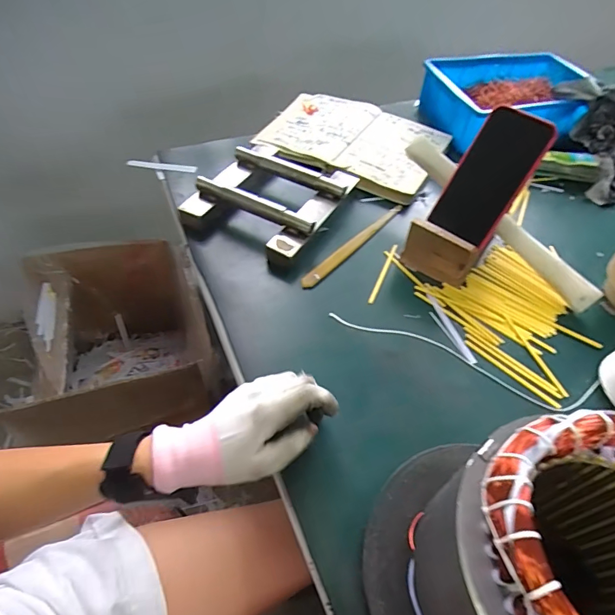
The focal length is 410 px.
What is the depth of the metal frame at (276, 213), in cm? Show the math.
Edge pixels: (178, 213), (357, 179)
True size ≈ 25.9 cm
Apparent size = √((357 - 178)² + (213 - 179)²) = 182 px
Depth = focal length · true size / apparent size = 410 · 25.9 / 182 = 58.3 cm
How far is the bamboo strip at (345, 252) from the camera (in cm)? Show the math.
Edge pixels: (302, 287), (401, 206)
True size ≈ 17.3 cm
Apparent size = √((401 - 302)² + (287 - 206)²) = 128 px
Depth = focal length · true size / apparent size = 410 · 17.3 / 128 = 55.4 cm
